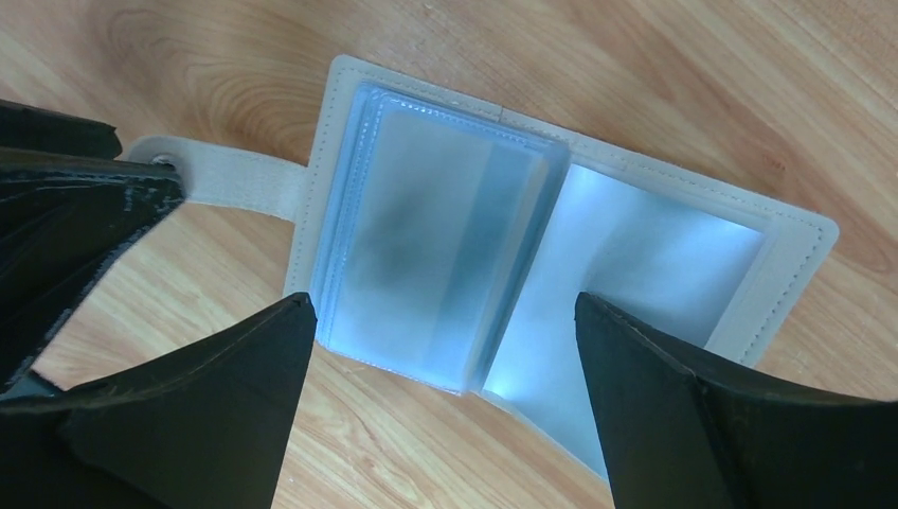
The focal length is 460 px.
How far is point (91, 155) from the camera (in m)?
0.148
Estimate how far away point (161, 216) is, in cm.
14.1
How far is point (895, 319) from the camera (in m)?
0.151
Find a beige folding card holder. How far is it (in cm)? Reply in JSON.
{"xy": [472, 214], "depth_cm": 14.8}
